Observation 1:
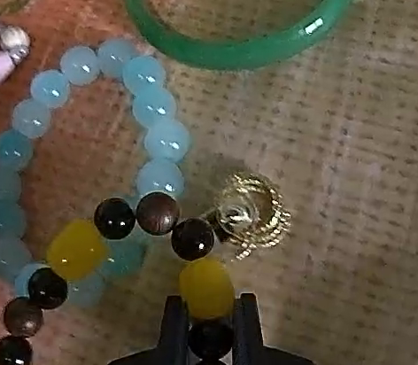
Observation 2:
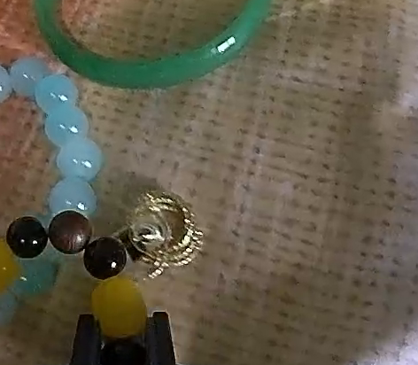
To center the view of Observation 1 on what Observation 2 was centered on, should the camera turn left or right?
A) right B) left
A) right
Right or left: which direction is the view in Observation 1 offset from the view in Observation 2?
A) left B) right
A) left
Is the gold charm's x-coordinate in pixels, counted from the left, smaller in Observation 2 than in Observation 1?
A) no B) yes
B) yes
